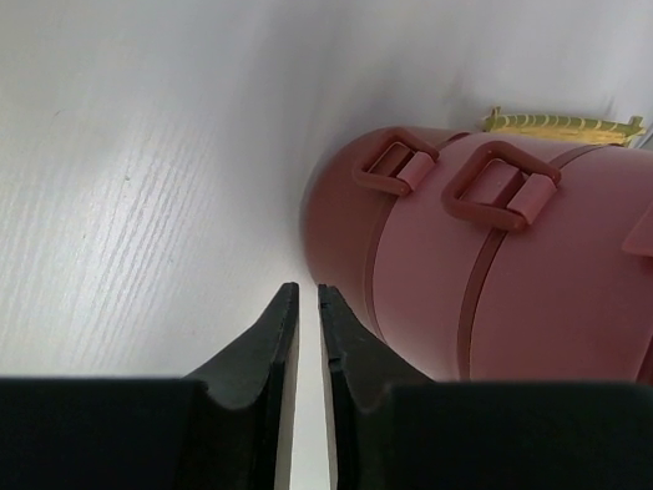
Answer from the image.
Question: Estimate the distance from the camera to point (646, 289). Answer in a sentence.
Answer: I'd say 0.143 meters.

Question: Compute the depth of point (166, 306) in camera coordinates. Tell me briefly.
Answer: Roughly 0.306 meters.

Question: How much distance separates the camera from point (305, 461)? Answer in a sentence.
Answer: I'd estimate 0.407 meters.

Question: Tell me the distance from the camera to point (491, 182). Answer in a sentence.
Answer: It's 0.196 meters away.

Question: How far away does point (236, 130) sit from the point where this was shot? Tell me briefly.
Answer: Approximately 0.297 meters.

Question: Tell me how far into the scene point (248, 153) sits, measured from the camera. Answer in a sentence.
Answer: It's about 0.305 meters away.

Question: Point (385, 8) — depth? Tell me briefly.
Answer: 0.323 meters or so.

